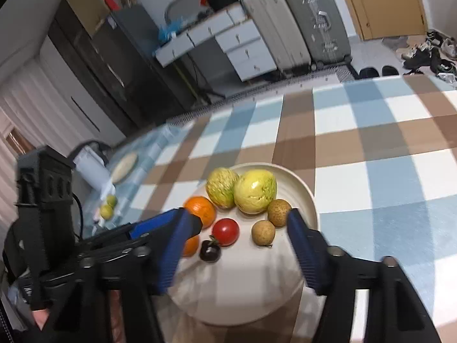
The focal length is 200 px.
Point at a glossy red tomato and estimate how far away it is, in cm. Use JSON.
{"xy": [226, 230], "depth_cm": 21.9}
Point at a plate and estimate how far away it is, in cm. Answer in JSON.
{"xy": [251, 280], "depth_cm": 18.6}
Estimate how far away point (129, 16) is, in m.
1.633
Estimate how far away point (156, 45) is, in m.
2.012
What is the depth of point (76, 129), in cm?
270.0
